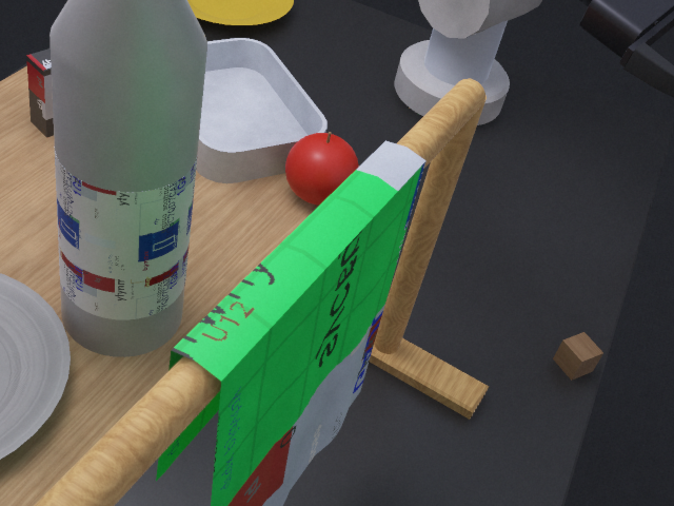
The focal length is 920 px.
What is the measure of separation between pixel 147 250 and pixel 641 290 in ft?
4.841

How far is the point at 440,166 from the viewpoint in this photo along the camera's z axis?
1.833 ft

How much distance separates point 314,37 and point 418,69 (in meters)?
0.141

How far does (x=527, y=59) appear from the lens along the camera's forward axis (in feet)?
8.013

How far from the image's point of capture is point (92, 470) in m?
0.305

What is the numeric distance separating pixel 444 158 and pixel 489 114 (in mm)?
393

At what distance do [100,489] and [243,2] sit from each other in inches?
31.71

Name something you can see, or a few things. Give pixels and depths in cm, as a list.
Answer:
- cube [577, 355]: 69.8 cm
- tray [251, 113]: 87.7 cm

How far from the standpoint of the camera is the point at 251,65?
92.8 cm

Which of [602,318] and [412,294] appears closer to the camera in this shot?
[412,294]

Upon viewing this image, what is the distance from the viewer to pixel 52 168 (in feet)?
2.544

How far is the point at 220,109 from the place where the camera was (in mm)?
873

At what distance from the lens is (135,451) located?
31.5cm

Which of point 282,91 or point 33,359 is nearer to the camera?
point 33,359

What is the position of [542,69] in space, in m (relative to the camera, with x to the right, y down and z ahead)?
(0.542, -0.484, 2.421)

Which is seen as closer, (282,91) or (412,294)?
(412,294)

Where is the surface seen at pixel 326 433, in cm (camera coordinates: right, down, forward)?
(-0.6, 10.7, 54.3)

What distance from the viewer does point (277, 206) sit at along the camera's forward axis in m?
0.793
